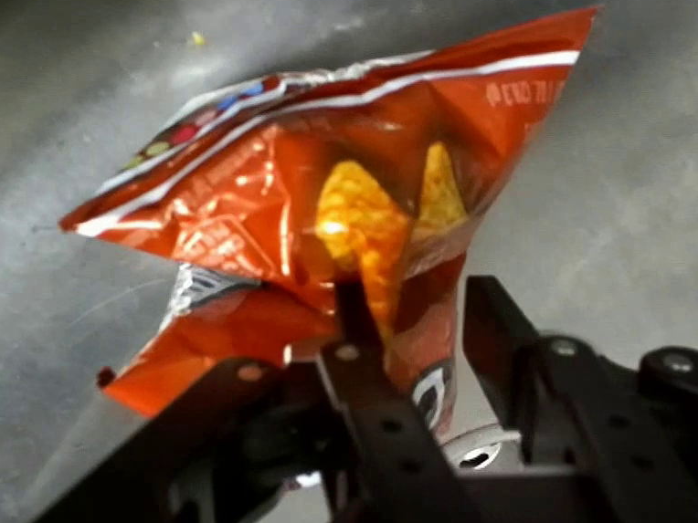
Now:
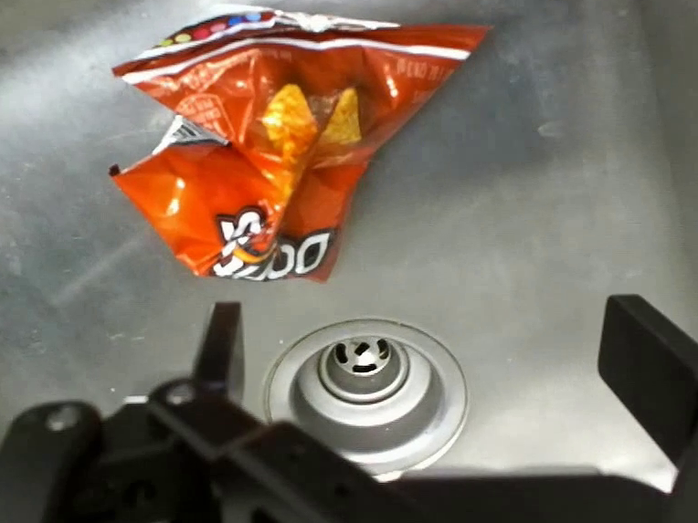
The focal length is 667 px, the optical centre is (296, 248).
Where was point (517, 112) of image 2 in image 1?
[625, 117]
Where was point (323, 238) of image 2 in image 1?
[437, 377]
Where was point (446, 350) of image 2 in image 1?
hidden
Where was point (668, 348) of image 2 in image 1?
on the gripper
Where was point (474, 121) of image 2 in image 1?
[571, 145]
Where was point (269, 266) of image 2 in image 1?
hidden
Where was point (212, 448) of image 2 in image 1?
on the gripper
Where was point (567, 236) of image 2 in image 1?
out of view
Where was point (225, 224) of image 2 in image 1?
hidden
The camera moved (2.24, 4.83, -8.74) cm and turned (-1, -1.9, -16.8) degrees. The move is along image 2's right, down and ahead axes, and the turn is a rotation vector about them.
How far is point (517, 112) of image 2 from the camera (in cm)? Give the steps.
In image 1: (625, 117)
Lens distortion: small
Corrected for the turn = (625, 117) rotated by (1, 1.9, 16.8) degrees = (680, 209)
Shift in x = 680 - 517 = 163 px
Pixels from centre = 680 - 296 = 384 px
Depth = (focal length * move right - pixels from centre * move ahead) / shift = (667 * 2.24 - 384 * (-8.74)) / 163 = (1494.08 - (-3356.16)) / 163 = 4850.24 / 163 = 29.8 cm
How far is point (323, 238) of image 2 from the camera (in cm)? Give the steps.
In image 1: (437, 377)
Lens distortion: small
Corrected for the turn = (437, 377) rotated by (1, 1.9, 16.8) degrees = (417, 404)
Shift in y = 404 - 238 = 166 px
Pixels from centre = 404 - 248 = 156 px
Depth = (focal length * move down - pixels from centre * move ahead) / shift = (667 * 4.83 - 156 * (-8.74)) / 166 = (3221.61 - (-1363.44)) / 166 = 4585.05 / 166 = 27.6 cm
